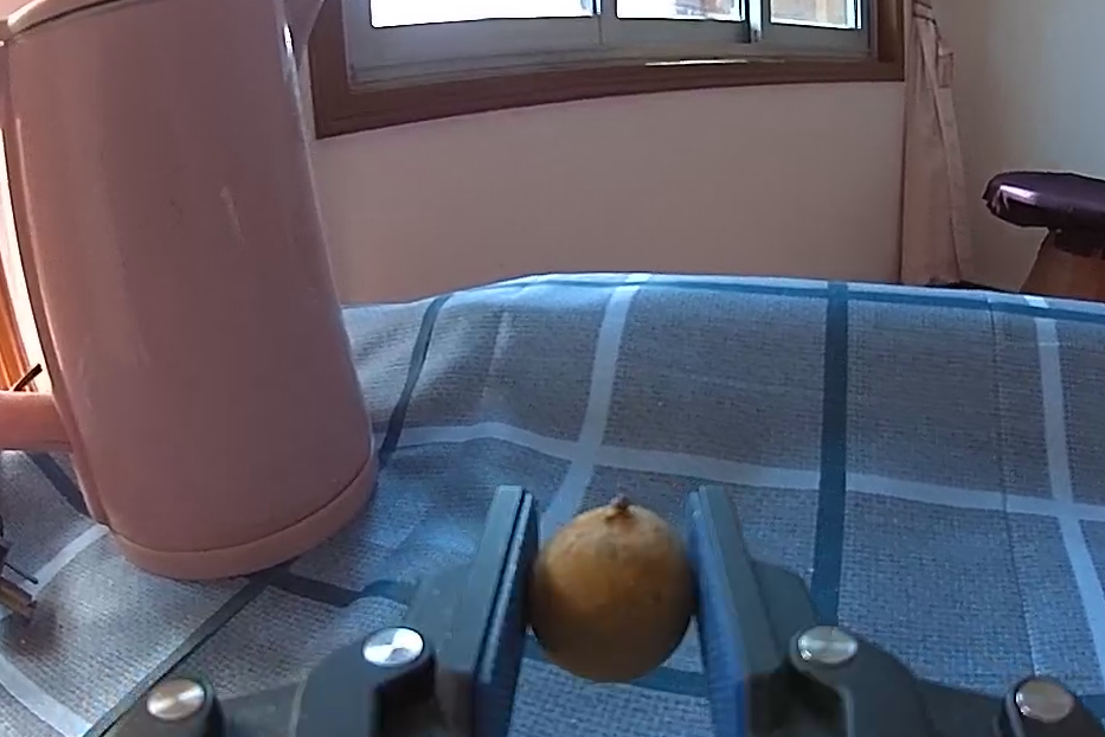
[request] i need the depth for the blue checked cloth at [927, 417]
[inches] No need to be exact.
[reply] Looks like 12 in.
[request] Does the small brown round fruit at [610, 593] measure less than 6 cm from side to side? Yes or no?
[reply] yes
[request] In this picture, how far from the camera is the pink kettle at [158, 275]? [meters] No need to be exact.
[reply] Around 0.22 m.
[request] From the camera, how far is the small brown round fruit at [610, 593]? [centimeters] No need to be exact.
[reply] Its depth is about 10 cm.
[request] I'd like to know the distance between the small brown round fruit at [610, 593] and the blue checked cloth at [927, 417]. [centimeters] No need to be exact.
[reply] Somewhere around 24 cm.
